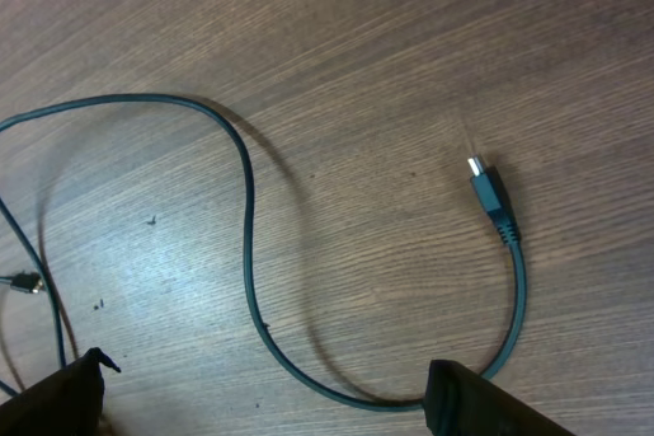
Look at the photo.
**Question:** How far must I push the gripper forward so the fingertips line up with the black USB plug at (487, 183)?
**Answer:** 13.6 cm

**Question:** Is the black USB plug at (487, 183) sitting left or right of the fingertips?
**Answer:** right

